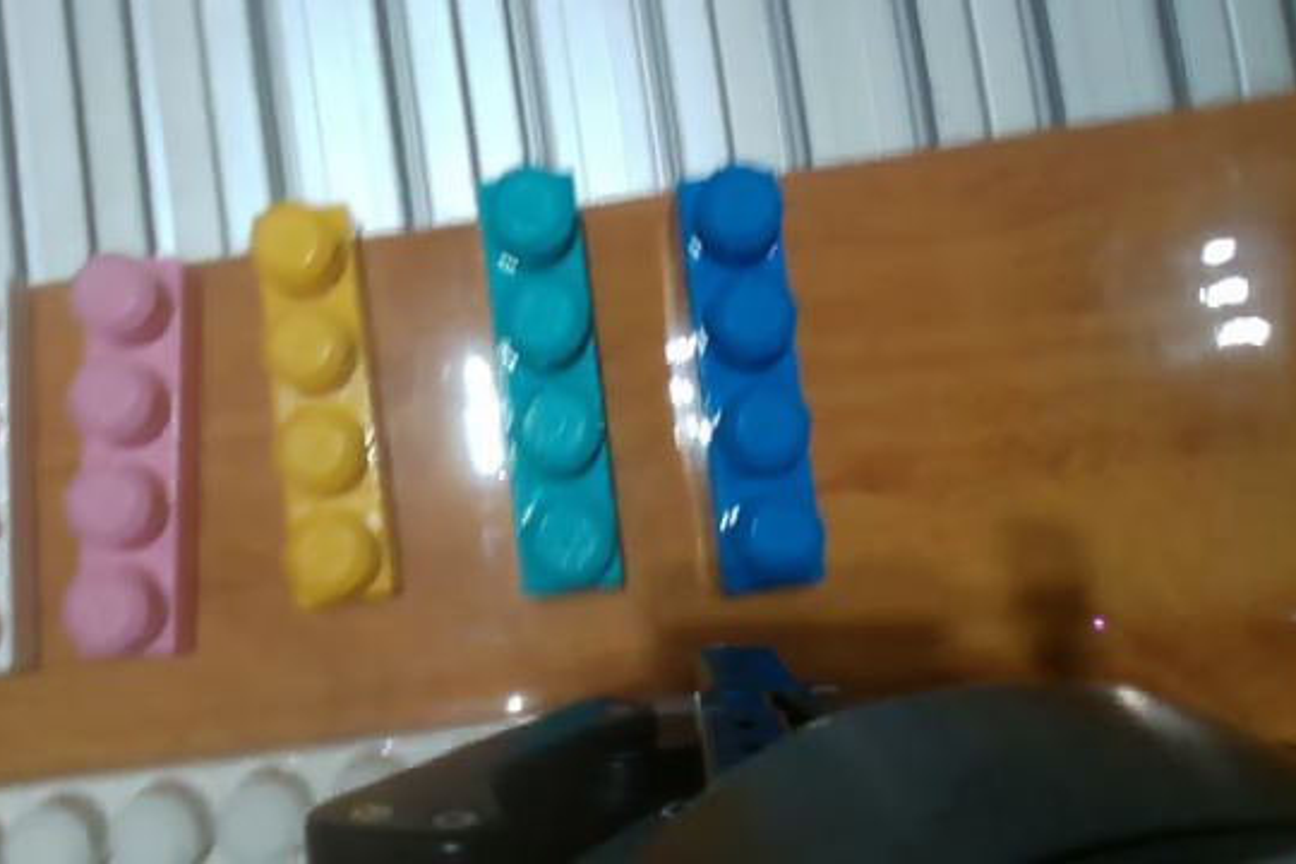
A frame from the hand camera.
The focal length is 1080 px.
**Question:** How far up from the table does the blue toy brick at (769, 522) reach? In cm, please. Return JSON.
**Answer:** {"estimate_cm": 5.5}

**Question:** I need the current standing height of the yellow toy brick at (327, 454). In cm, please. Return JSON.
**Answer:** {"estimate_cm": 4.0}

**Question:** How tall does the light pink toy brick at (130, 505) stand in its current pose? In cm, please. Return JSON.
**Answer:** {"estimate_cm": 3.9}

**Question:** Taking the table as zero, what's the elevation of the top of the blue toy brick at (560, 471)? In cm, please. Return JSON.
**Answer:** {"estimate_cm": 5.8}

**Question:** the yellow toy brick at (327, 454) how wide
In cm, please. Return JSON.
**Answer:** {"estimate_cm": 3.2}

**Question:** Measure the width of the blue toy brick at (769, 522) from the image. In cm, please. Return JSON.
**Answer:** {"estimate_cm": 3.0}

